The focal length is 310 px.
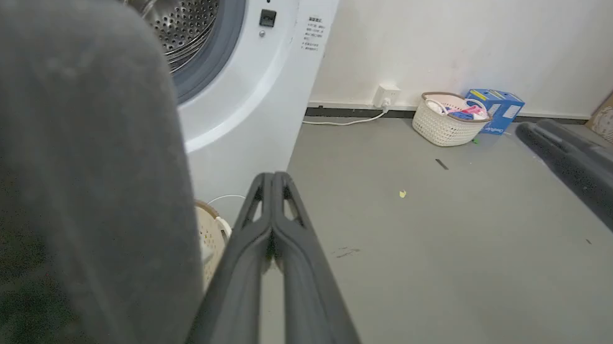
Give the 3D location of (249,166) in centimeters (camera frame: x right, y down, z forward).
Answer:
(-10.8, -1.1, 57.0)

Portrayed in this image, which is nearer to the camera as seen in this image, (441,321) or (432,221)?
(441,321)

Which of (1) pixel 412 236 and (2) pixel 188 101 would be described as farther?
(1) pixel 412 236

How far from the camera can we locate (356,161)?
1.10 metres

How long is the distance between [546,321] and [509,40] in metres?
1.16

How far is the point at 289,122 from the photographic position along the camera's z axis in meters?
0.53

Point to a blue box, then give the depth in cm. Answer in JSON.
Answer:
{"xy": [496, 108], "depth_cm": 149.5}

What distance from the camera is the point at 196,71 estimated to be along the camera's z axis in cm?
43.3

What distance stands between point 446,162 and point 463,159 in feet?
0.39

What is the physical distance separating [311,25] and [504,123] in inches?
59.76

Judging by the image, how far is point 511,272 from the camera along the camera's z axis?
2.899 ft

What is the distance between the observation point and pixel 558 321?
0.79 m

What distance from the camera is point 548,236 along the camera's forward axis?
1.05 meters

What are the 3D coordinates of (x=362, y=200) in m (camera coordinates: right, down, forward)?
(0.170, 0.087, 0.952)

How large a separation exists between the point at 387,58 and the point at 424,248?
0.75 metres

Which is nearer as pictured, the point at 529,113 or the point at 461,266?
the point at 461,266

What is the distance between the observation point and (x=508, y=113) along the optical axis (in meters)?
1.54

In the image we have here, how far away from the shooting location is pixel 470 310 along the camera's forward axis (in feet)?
2.46
